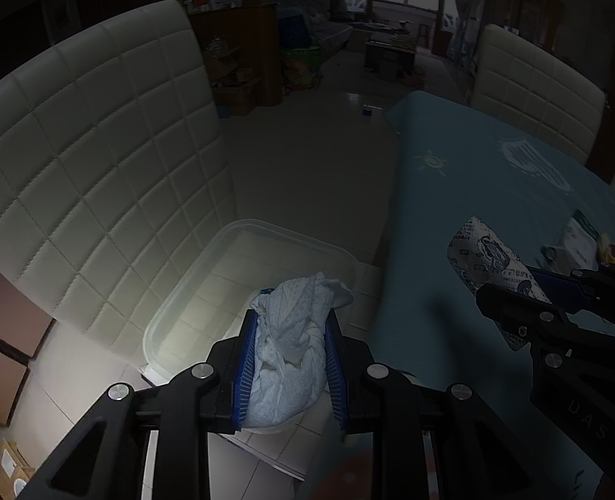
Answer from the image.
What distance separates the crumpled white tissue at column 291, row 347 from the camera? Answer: 10.0 centimeters
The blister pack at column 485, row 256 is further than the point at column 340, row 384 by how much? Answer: 5.1 centimeters
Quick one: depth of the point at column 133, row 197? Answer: 31.7 centimeters
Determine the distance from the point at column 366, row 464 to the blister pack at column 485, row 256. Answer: 13.2 centimeters
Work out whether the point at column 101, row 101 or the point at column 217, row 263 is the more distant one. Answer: the point at column 217, row 263
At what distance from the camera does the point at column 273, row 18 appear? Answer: 148.5 centimeters
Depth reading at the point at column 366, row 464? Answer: 12.4 centimeters
